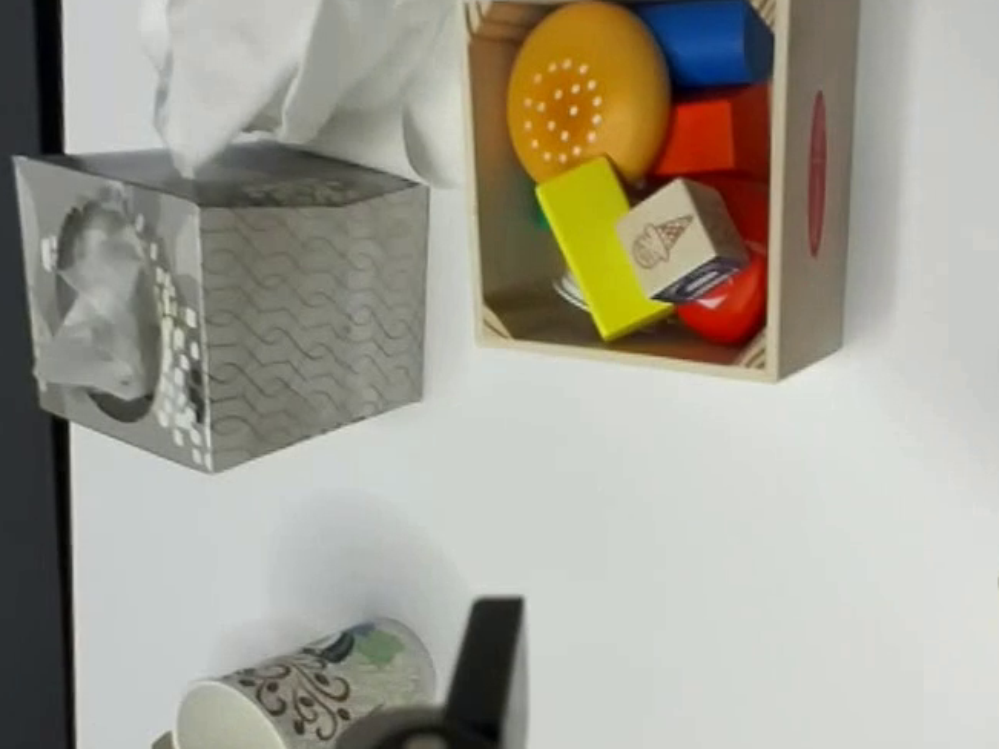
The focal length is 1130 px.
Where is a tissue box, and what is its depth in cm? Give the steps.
Location: (313, 301)
Endpoints: (29, 320), (424, 298)
Apparent span = √((424 - 29)² + (320 - 298)²) = 396 px
Real span ≈ 16.5 cm
Depth = focal length · real span / apparent span = 1130 · 16.5 / 396 = 47.1 cm
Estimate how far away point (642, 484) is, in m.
0.50
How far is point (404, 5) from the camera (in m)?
0.47
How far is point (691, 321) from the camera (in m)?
0.41
